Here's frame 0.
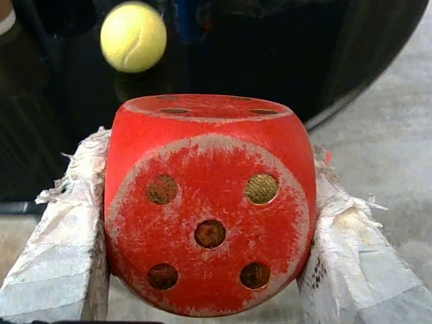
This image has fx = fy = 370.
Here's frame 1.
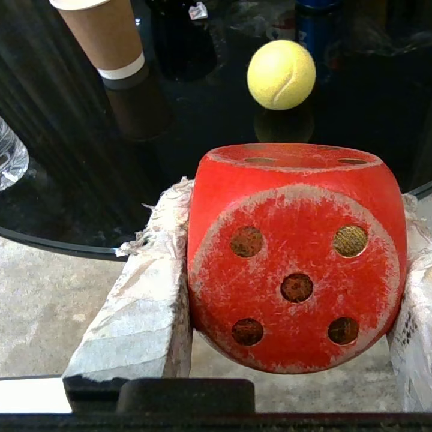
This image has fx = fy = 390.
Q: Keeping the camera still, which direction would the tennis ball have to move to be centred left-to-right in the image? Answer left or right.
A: Left
